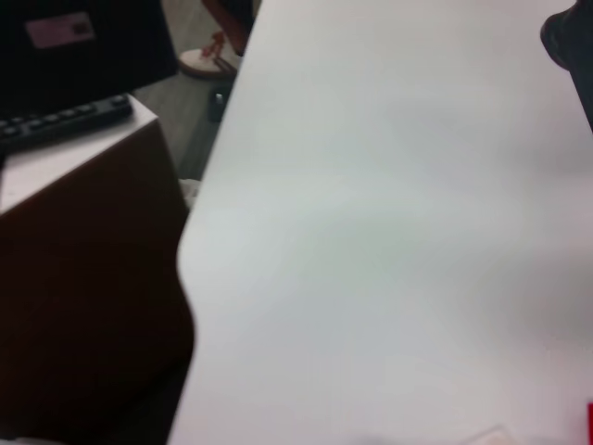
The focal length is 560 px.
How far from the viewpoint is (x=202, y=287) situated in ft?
0.901

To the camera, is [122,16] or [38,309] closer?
[122,16]

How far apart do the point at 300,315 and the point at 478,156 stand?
13.6 cm

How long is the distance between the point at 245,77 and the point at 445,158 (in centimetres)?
14.6

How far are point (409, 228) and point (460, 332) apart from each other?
61mm

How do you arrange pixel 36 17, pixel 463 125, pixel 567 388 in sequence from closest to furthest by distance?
pixel 567 388 → pixel 463 125 → pixel 36 17

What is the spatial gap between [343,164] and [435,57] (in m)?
0.109

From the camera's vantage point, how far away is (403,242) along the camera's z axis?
28.1 cm

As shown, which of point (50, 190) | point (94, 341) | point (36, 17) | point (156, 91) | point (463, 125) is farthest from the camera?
point (156, 91)

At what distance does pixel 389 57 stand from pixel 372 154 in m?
0.088

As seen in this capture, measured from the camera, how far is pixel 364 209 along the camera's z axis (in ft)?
0.970

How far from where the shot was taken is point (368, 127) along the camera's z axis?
0.333m

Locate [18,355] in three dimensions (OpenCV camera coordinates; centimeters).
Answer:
(-34.3, 15.8, 68.6)

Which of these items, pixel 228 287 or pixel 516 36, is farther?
pixel 516 36

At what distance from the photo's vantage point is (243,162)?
325mm

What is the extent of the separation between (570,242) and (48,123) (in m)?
0.557

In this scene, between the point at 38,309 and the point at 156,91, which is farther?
the point at 156,91

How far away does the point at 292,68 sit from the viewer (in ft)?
1.228

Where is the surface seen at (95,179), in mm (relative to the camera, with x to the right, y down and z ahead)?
(-235, -52, 643)

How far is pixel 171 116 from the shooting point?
1.477m

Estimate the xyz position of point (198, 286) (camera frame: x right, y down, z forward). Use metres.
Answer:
(-0.051, 0.030, 0.275)

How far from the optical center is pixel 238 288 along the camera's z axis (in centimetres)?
27.2

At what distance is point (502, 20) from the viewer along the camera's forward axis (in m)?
0.383
